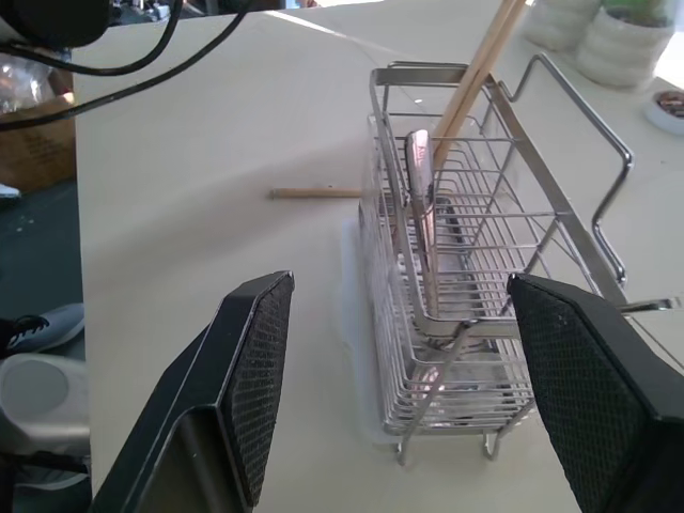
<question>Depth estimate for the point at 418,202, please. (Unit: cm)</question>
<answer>23.8</answer>
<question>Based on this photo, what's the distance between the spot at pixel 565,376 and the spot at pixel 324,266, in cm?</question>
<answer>27.5</answer>
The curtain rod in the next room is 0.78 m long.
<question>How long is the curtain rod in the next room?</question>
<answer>0.78 m</answer>
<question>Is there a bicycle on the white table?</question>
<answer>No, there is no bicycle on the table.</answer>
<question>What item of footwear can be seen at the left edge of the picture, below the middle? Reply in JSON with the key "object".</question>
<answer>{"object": "shoe"}</answer>
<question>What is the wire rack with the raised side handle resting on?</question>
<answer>A white tabletop</answer>
